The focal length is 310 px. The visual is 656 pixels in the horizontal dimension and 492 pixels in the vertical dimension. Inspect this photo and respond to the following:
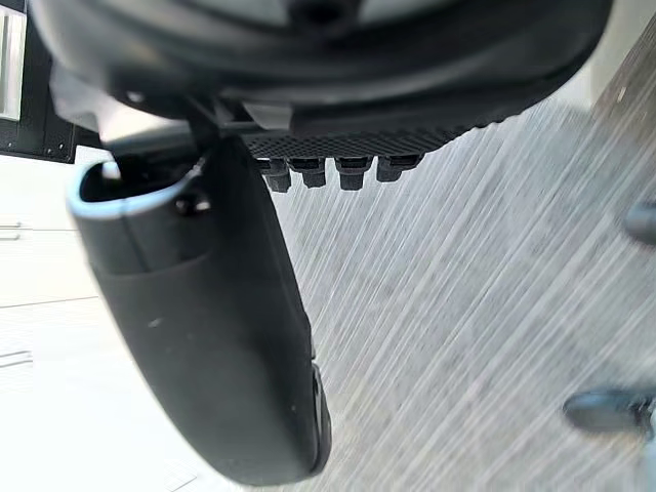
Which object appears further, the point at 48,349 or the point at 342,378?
the point at 48,349

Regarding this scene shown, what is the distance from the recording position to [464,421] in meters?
0.644

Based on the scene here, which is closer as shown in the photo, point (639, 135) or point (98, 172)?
point (98, 172)

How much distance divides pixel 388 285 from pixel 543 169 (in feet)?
1.269

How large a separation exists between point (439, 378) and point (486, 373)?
101 mm

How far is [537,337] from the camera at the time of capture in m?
0.557

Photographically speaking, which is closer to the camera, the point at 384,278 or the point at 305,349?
the point at 305,349

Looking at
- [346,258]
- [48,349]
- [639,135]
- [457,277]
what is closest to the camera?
[639,135]

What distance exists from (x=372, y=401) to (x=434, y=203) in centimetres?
51.4

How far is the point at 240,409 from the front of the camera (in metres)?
0.064

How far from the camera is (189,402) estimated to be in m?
0.062

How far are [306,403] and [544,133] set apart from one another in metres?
0.652

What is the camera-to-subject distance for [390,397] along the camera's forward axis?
29.79 inches

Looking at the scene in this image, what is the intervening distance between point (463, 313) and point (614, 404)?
26.4cm

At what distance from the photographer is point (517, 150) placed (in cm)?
57.2

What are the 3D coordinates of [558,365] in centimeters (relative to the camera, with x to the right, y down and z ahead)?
(39.1, 19.9, 53.8)

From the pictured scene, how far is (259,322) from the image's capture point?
2.21 inches

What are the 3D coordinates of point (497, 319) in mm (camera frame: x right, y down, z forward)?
(316, 132, 599)

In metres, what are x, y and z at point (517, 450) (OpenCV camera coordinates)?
(0.346, 0.378, 0.583)

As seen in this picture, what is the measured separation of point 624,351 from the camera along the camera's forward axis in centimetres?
48.1

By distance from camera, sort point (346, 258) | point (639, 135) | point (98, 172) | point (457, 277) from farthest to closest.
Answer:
point (346, 258) > point (457, 277) > point (639, 135) > point (98, 172)

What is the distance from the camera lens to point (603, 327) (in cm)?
49.8

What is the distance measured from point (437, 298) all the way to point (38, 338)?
1722 millimetres
